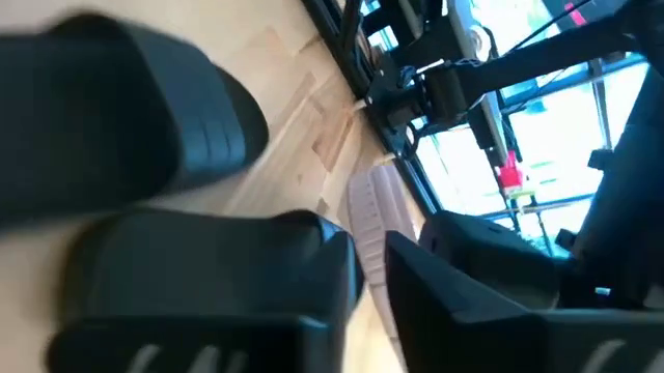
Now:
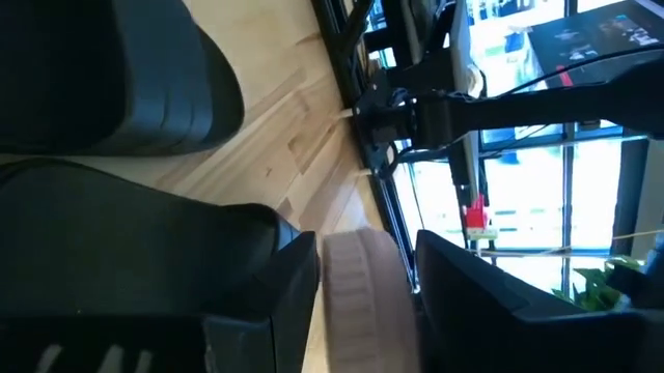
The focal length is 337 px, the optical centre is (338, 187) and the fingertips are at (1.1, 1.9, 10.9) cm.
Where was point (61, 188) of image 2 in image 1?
[147, 230]
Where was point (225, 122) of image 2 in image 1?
[256, 143]
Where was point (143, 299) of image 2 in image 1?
[225, 309]
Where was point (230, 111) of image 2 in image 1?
[258, 132]
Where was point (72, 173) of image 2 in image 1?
[152, 218]
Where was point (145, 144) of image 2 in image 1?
[200, 179]
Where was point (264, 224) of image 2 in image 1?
[306, 226]
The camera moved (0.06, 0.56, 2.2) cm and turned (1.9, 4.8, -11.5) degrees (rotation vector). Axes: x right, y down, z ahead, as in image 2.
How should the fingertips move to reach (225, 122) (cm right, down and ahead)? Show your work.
In image 1: (256, 143)
Lens distortion: small
Corrected for the turn = (256, 143) rotated by (-1.9, -4.8, 11.5) degrees = (236, 135)
Disparity in y = 135 - 122 = 13 px
Pixels from centre = 135 - 187 = -52 px
Depth = (focal length · move down - pixels from centre · move ahead) / disparity = (337 · 0.56 - (-52) · 2.2) / 13 = (188.72 - (-114.4)) / 13 = 303.12 / 13 = 23.3 cm
Right of the camera = (x - centre x) · depth / focal length = (225 - 338) · 23.3 / 337 = -7.8 cm
Down from the camera = (y - centre y) · depth / focal length = (122 - 187) · 23.3 / 337 = -4.5 cm
Offset = (right, down, depth) - fingertips = (-7.8, -4.5, 23.3) - (1.1, 1.9, 10.9) = (-8.9, -6.4, 12.4) cm
Between the fingers? no
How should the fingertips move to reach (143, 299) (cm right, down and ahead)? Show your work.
In image 1: (225, 309)
Lens distortion: small, but the point shifts too little to triangulate reliably
Depth by eye ≈ 17.6 cm
Right of the camera ≈ -10.3 cm
Down from the camera ≈ 6.0 cm
Offset = (right, down, depth) - fingertips = (-10.3, 6.0, 17.6) - (1.1, 1.9, 10.9) = (-11.4, 4.1, 6.7) cm
Between the fingers? no
